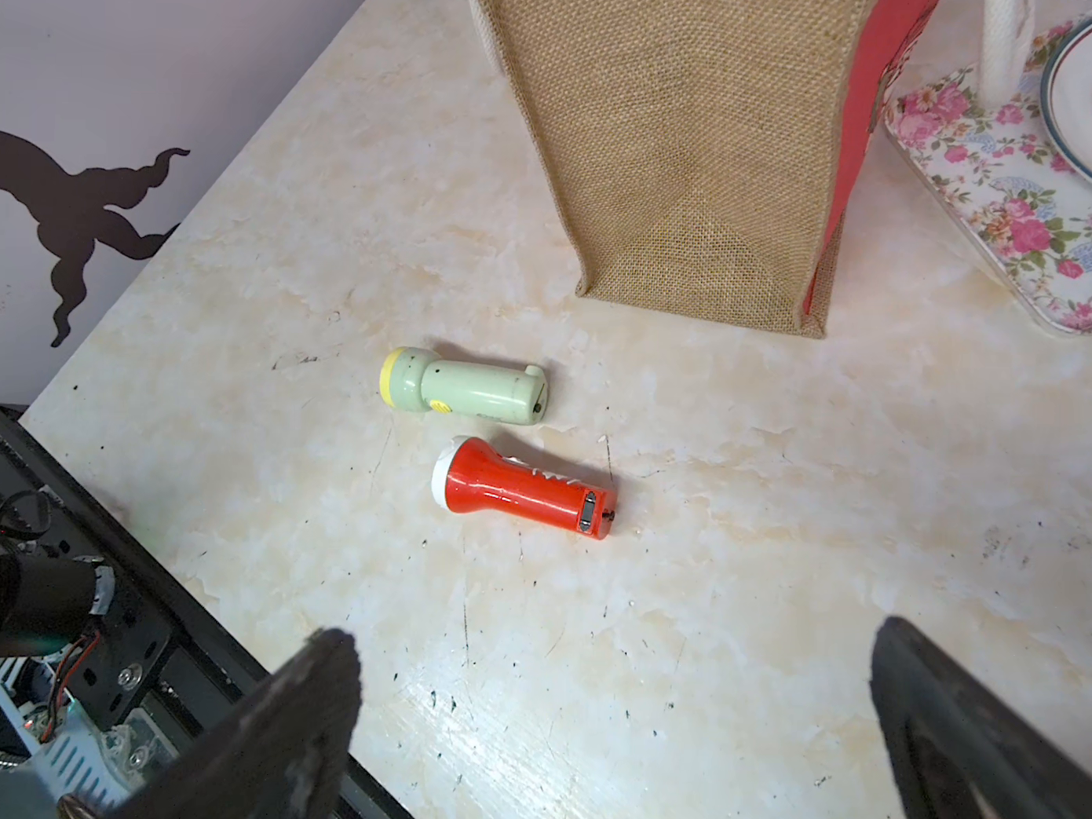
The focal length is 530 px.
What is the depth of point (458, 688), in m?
0.332
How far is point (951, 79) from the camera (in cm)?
42.1
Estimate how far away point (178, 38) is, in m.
0.602
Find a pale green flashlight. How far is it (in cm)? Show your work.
Pixel: (421, 382)
Endpoints: (381, 375), (546, 398)
Span in the image = √((546 − 381)² + (398 − 375)²) = 167 px
Real span ≈ 12.5 cm
Depth = focal length × real span / span in the image = 530 × 12.5 / 167 = 39.7 cm
